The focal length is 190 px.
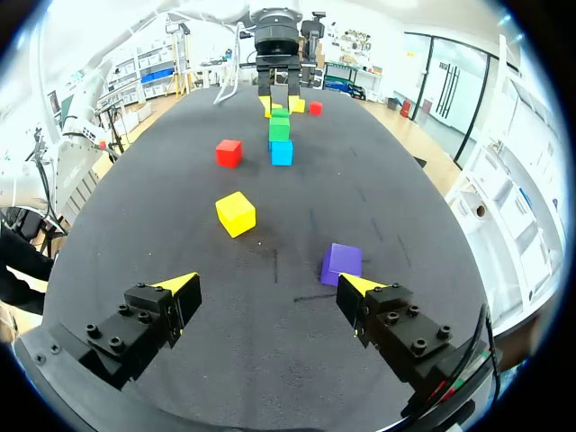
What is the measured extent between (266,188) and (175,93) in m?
4.326

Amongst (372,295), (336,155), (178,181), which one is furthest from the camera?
(336,155)

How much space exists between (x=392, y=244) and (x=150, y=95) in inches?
183.45

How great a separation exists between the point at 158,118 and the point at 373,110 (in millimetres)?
3584

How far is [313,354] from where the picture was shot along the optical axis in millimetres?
122

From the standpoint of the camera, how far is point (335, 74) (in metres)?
2.926

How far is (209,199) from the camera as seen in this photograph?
234mm

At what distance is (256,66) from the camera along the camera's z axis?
0.855 feet

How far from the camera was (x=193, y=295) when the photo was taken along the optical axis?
0.088m

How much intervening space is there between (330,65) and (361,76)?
0.837 metres

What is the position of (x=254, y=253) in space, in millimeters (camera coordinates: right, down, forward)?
(-22, 43, 186)

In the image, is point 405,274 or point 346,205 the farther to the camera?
point 346,205

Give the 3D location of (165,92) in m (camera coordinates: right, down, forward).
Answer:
(-2.338, -2.485, 2.919)

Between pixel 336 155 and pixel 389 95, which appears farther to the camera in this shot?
pixel 389 95

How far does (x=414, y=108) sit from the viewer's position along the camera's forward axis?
8.853ft

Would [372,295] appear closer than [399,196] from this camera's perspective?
Yes

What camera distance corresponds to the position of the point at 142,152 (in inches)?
12.55

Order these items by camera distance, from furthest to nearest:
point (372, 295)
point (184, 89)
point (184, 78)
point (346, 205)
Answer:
1. point (184, 89)
2. point (184, 78)
3. point (346, 205)
4. point (372, 295)

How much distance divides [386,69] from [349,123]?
4.117m

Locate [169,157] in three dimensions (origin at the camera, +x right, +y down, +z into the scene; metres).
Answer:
(-0.197, -0.098, 0.302)

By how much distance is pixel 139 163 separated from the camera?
0.293 metres

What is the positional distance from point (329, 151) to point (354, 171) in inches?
2.45

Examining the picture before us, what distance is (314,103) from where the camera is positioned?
435 millimetres
